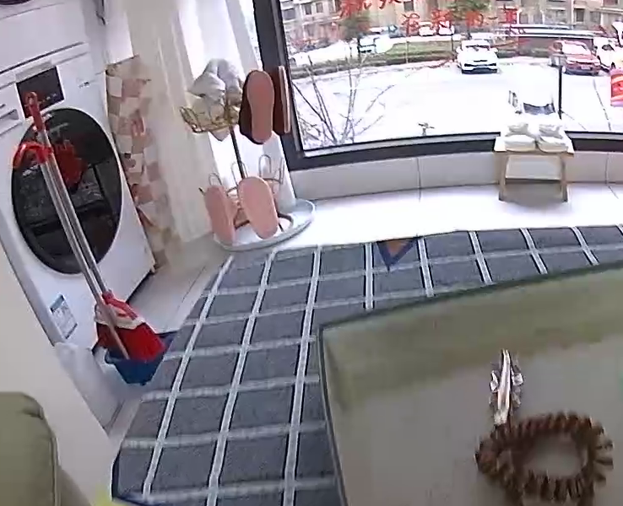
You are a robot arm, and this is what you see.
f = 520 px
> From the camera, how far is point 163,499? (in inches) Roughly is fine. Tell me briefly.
The distance between the lens and point 163,499 is 10in.
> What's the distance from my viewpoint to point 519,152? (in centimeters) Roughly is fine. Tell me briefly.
Measured from the camera, point 519,152 is 172cm away.
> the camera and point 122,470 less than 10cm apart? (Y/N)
N
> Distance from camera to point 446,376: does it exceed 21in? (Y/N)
N
